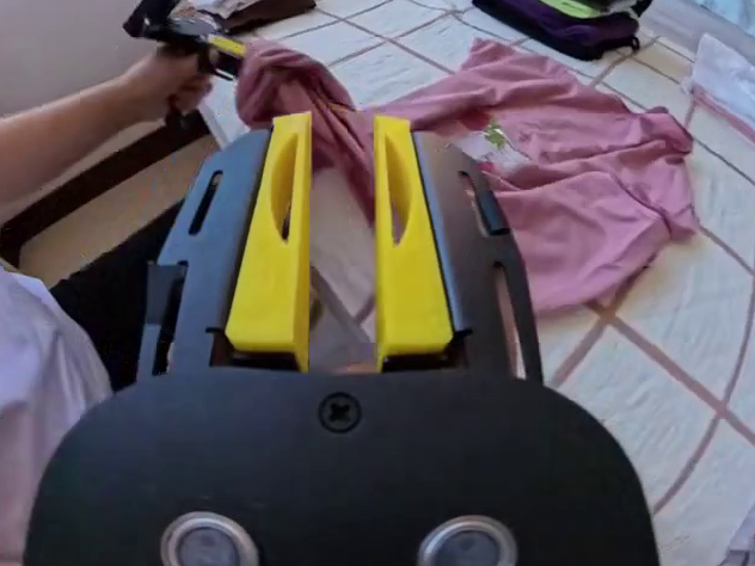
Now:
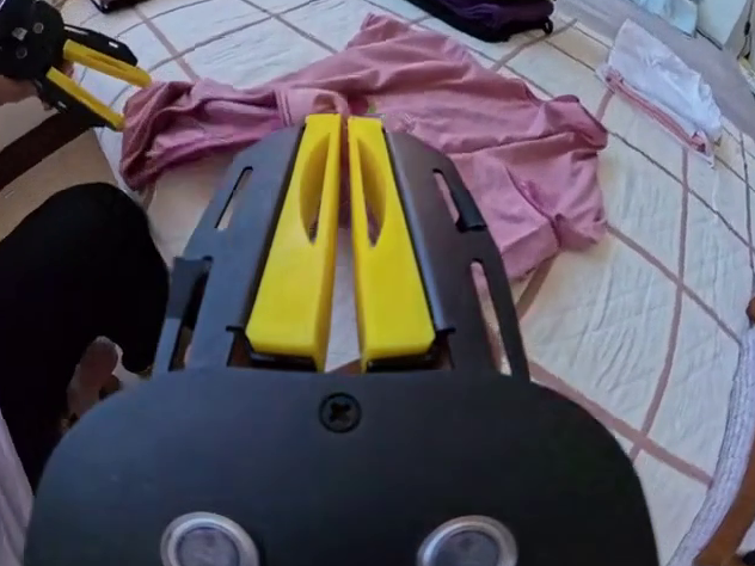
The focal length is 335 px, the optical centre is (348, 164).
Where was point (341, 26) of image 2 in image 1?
[452, 50]
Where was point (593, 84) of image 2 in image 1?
[679, 96]
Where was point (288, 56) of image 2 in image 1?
[409, 76]
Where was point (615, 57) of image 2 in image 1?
[697, 71]
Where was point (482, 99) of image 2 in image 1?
[585, 112]
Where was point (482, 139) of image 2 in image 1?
[588, 147]
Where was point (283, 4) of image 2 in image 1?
[394, 29]
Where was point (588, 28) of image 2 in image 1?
[671, 42]
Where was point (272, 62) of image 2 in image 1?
[395, 81]
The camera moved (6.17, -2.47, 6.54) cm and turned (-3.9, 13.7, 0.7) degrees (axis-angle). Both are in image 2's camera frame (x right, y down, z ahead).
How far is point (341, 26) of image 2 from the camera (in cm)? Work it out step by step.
In image 1: (452, 50)
Lens distortion: too large to triangulate
Depth by eye ≈ 55.7 cm
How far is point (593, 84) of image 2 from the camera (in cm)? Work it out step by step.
In image 1: (679, 96)
Lens distortion: too large to triangulate
Depth by eye ≈ 51.6 cm
